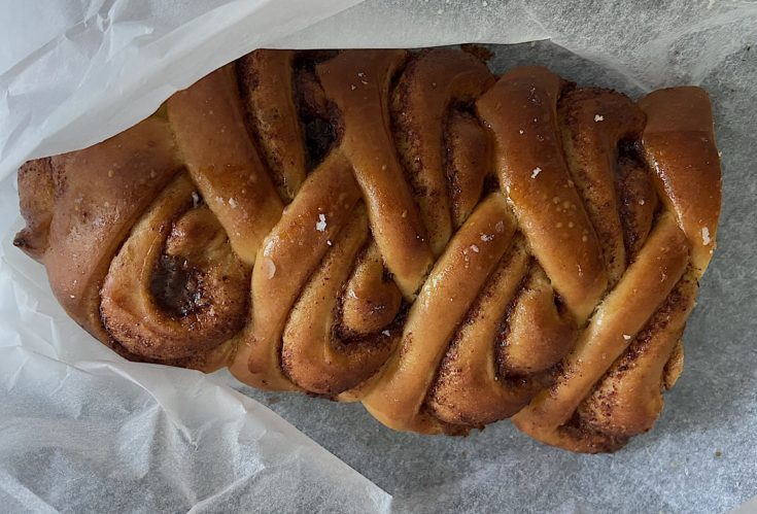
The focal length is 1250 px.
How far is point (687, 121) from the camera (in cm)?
49.0
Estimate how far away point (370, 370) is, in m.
0.489
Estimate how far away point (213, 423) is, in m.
0.525
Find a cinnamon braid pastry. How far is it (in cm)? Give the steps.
Pixel: (397, 240)
Edge pixels: (26, 214), (711, 255)
Size in pixels = √((711 − 26)² + (255 − 214)²) = 686 px
Real size ≈ 26.0 cm
Distance from the camera = focal length × real size ÷ size in pixels = 1250 × 26.0 ÷ 686 = 47.4 cm
